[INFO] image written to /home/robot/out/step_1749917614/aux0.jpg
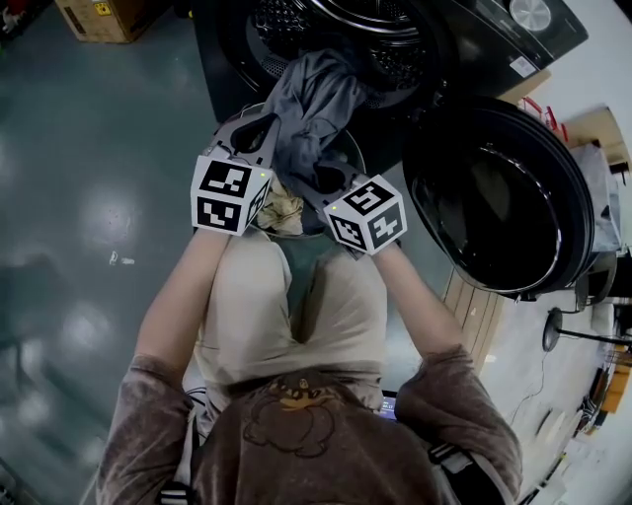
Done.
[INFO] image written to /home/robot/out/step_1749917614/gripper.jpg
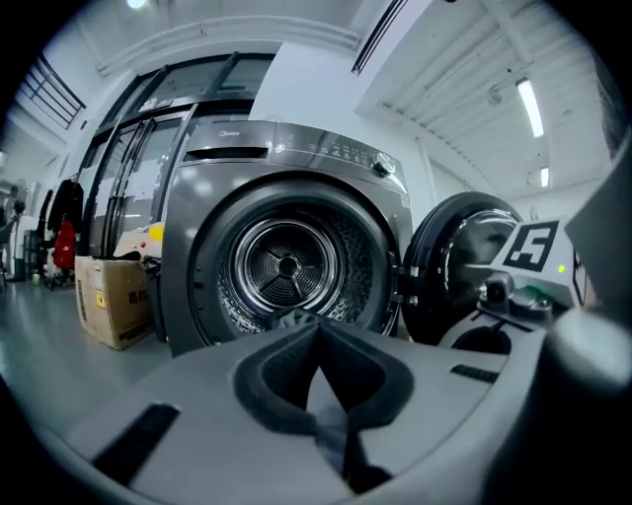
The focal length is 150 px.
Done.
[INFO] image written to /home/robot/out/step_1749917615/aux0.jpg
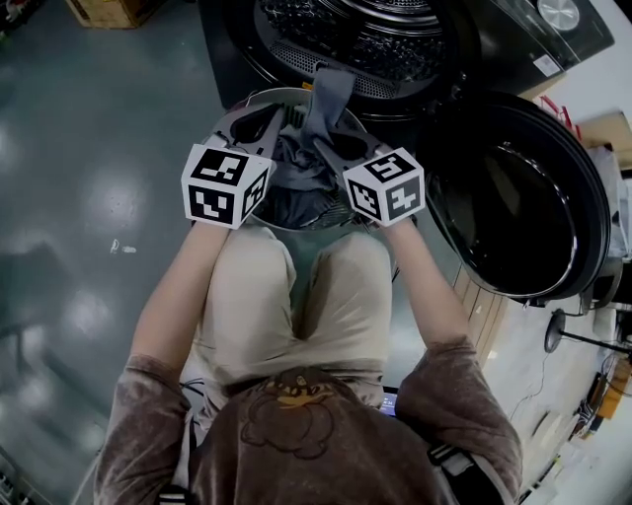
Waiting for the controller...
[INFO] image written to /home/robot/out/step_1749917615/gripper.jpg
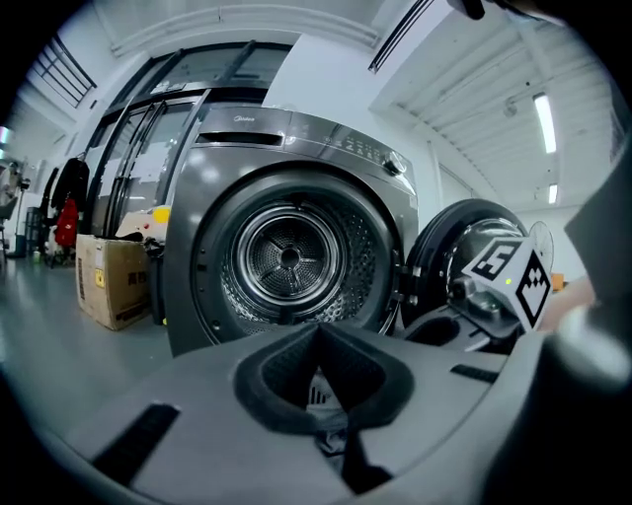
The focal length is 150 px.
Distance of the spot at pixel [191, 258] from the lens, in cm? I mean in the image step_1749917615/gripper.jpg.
Along the camera's viewing axis, the spot at pixel [191, 258] is 22.4 centimeters out.
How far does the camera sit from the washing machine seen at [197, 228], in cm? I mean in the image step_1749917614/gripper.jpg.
From the lens, the washing machine seen at [197, 228] is about 22.6 centimeters away.
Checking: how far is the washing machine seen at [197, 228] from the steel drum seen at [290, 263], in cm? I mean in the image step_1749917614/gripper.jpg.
Measured point to point, the washing machine seen at [197, 228] and the steel drum seen at [290, 263] are 53.9 centimeters apart.
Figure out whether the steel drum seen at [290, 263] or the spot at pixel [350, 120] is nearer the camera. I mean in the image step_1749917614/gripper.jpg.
In the comparison between the spot at pixel [350, 120] and the steel drum seen at [290, 263], the closer to the camera is the steel drum seen at [290, 263].
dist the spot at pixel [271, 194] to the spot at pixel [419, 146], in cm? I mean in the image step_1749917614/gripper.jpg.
The direct distance between the spot at pixel [271, 194] and the spot at pixel [419, 146] works out to 259.8 centimeters.
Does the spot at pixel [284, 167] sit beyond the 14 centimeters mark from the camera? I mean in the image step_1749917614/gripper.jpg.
Yes.
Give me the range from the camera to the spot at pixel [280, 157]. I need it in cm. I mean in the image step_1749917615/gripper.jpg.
Seen from the camera, the spot at pixel [280, 157] lies at a depth of 25.7 centimeters.
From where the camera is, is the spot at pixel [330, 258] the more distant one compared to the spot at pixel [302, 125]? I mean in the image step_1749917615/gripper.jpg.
Yes.
